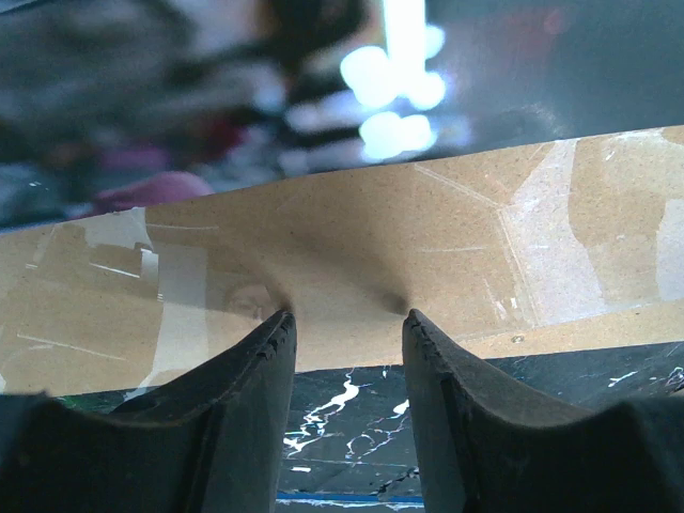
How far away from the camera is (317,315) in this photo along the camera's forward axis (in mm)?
148

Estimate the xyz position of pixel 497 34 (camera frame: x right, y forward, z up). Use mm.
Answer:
(28, 84, 41)

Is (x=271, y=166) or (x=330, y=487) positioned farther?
(x=330, y=487)

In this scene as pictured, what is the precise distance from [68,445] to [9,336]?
5.09 inches

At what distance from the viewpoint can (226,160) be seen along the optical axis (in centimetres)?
9.9

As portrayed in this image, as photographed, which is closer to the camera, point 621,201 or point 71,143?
point 71,143

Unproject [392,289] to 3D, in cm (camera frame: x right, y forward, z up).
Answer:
(1.6, 14.0, -1.0)

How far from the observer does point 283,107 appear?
0.299ft

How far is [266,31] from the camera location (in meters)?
0.080

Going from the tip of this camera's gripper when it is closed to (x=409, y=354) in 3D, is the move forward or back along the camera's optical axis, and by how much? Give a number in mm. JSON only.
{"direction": "back", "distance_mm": 24}

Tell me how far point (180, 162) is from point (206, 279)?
40 millimetres

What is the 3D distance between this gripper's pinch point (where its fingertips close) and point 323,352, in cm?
2.4

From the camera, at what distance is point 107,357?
0.154 metres

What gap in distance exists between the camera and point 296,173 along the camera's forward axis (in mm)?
104

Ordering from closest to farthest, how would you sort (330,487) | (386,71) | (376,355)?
(386,71), (376,355), (330,487)

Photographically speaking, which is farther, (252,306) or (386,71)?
(252,306)

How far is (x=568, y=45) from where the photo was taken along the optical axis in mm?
86

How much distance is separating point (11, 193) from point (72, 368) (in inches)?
3.07

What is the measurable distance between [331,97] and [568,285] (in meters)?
0.102

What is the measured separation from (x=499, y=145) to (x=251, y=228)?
0.203ft

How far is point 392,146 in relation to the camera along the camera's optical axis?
10.0cm

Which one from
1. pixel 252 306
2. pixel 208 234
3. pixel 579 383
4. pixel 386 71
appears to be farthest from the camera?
pixel 579 383

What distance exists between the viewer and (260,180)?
0.343 ft

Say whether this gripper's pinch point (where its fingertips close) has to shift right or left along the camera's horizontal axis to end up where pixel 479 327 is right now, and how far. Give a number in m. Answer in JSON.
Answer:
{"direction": "right", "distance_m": 0.047}

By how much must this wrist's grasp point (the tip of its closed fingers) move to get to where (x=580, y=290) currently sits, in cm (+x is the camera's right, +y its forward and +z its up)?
(7.7, 0.0, 0.8)

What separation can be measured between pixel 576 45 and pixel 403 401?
16.5cm

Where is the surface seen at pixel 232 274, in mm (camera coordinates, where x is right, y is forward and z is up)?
(-30, 128, -5)
